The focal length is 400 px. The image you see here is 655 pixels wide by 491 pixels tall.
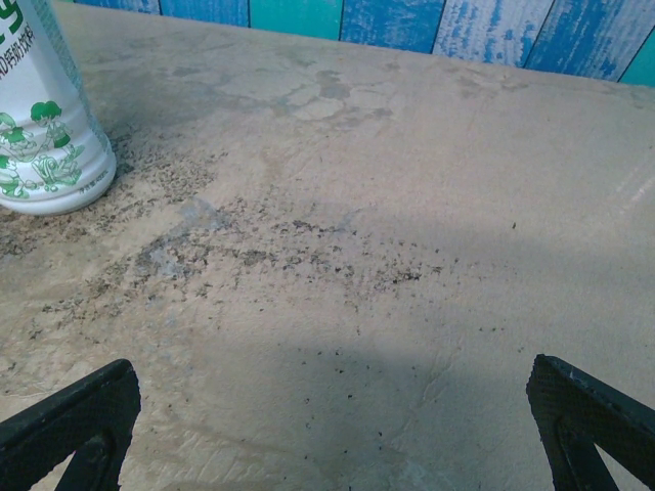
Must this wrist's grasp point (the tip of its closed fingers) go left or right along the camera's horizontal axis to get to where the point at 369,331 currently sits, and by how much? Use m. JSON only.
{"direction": "right", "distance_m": 0.019}

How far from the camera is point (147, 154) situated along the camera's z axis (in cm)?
26.4

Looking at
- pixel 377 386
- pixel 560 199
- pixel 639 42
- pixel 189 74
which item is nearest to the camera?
pixel 377 386

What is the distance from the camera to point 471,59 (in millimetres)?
408

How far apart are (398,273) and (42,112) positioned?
18.9cm

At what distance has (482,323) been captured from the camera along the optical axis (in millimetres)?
202

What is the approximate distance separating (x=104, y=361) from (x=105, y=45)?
308 mm

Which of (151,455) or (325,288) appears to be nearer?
(151,455)

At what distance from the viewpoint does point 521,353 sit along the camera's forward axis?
19.3 cm

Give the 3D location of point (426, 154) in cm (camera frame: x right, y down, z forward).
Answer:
(7.1, -6.3, 28.8)

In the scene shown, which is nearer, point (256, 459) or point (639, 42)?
point (256, 459)

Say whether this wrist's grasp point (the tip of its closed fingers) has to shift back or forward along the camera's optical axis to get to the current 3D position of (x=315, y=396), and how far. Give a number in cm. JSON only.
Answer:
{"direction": "forward", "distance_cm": 7.6}

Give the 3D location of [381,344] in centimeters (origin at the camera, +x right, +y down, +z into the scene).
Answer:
(2.5, 4.8, 19.0)

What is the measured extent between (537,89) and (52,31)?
14.65 inches

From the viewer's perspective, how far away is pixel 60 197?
212mm

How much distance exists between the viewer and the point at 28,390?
0.537 feet

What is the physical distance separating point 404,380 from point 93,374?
0.132 metres

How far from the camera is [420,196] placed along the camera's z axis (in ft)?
0.851

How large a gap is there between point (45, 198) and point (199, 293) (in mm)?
97

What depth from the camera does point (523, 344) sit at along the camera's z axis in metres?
0.196

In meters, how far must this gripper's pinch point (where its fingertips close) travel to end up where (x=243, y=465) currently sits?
0.085

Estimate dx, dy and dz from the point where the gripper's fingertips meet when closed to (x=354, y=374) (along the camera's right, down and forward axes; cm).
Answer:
(1.1, 2.6, 8.4)

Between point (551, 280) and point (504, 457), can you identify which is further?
point (551, 280)

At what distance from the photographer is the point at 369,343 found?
0.624 ft

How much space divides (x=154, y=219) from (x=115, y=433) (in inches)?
6.34

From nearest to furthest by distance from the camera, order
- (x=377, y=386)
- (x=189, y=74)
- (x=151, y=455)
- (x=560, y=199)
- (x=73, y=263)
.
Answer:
(x=151, y=455) < (x=377, y=386) < (x=73, y=263) < (x=560, y=199) < (x=189, y=74)

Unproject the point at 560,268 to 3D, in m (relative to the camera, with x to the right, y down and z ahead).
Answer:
(0.134, 0.015, 0.230)
